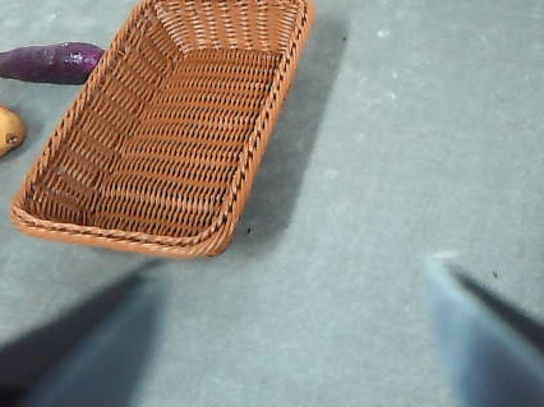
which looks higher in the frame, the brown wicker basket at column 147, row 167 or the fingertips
the brown wicker basket at column 147, row 167
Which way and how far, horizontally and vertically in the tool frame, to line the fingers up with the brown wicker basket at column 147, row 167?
left: 5.7 in and down: 4.8 in
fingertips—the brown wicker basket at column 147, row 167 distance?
16.2 in
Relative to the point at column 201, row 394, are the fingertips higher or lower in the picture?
higher
